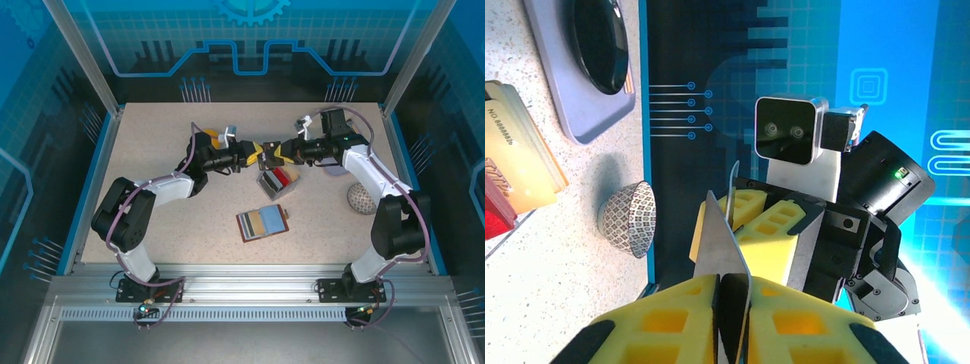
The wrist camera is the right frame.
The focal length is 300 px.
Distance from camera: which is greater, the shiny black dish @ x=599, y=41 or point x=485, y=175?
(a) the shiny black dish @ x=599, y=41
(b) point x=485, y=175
a
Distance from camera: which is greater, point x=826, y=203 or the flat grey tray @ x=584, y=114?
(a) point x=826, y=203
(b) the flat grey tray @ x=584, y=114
b
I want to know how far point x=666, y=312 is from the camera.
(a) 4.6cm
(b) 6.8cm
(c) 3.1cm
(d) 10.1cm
b
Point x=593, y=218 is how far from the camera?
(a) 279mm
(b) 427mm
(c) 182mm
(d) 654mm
b
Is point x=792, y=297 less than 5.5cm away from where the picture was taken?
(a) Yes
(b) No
b
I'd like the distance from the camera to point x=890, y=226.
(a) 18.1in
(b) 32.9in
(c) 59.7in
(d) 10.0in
d
